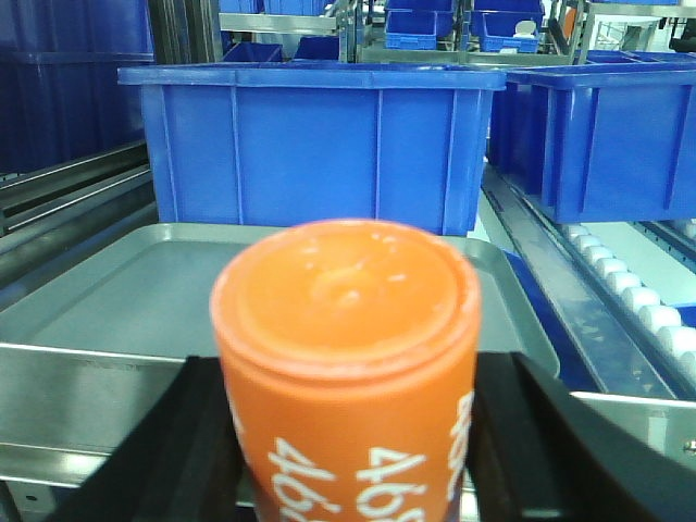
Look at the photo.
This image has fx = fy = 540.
[request] Where in the image do you see an orange capacitor, and how far from the camera (in centimeters)?
[reply] (347,326), 8 centimeters
[request] Locate the shallow silver tray and estimate the distance from the camera (centimeters).
[reply] (120,294), 43 centimeters
[request] At what distance from the camera does the spot at (201,120) appear? Roughly is fine. Tell me briefly.
[reply] Close to 51 centimeters.
[request] I want to know how far the spot at (555,498) is from the camera. Roughly is fine. Tell me briefly.
[reply] 8 centimeters.
